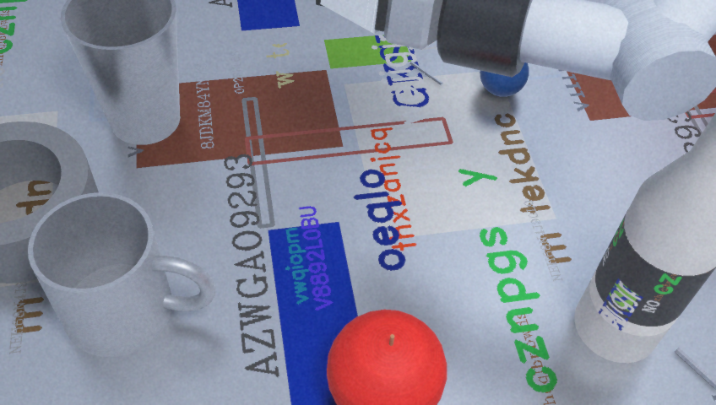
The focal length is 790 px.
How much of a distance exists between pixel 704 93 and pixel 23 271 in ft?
1.497

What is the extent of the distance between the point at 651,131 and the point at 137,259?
0.442m

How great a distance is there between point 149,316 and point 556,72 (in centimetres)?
42.5

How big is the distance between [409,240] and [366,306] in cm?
6.8

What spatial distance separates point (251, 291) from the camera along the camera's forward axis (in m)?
0.569

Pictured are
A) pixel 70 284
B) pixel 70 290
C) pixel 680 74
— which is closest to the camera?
pixel 680 74

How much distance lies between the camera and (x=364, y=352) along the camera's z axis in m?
0.470

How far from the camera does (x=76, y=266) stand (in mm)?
550

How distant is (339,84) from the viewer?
2.300ft

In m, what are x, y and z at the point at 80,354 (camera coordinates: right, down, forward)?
(-0.188, 0.103, 0.534)

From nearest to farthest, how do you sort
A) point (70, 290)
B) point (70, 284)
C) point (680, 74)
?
point (680, 74)
point (70, 290)
point (70, 284)

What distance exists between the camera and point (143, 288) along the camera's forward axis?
495mm

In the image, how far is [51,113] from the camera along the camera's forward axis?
0.665 metres

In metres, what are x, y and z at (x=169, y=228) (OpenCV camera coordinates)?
(-0.144, 0.020, 0.600)

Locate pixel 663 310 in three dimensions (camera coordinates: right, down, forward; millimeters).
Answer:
(190, 67, 490)

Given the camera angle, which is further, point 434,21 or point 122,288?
point 122,288

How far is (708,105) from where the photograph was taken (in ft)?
2.318

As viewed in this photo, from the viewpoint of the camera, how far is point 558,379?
0.539m

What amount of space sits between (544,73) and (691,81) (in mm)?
305

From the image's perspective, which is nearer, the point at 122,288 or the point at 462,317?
the point at 122,288

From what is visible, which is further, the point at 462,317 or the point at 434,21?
the point at 462,317

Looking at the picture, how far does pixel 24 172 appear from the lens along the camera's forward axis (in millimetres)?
613

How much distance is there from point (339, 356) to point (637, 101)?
0.227 meters
